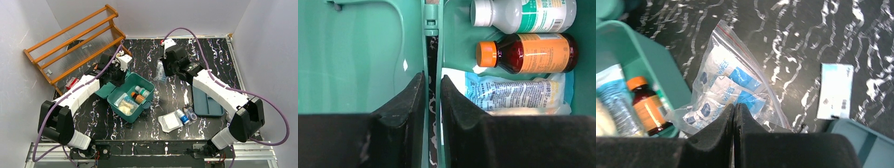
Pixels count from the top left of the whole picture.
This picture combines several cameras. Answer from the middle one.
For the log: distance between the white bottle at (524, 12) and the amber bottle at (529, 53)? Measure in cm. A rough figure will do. About 4 centimetres.
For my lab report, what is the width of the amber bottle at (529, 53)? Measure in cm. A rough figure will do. About 4 centimetres.
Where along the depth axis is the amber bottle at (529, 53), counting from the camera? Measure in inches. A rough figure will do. About 8 inches.
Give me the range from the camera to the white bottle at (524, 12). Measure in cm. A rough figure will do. About 20 centimetres.
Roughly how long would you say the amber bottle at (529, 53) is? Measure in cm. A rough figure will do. About 10 centimetres.
